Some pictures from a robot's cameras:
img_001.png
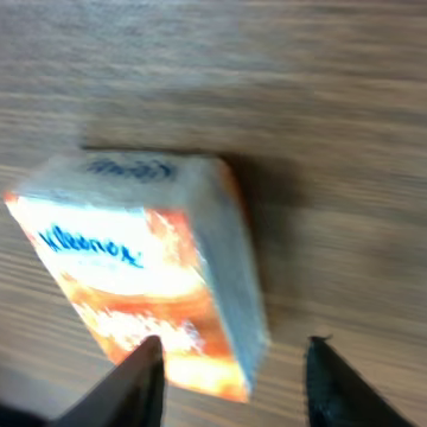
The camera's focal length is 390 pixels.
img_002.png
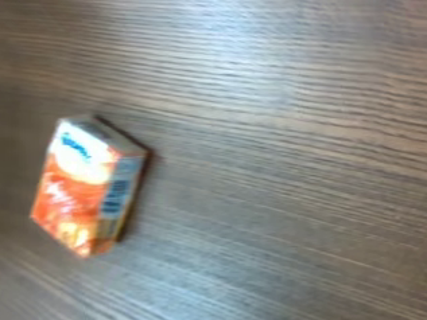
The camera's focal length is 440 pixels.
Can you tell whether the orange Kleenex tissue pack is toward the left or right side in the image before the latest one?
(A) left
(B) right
(A) left
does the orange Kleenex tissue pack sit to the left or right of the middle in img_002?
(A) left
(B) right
(A) left
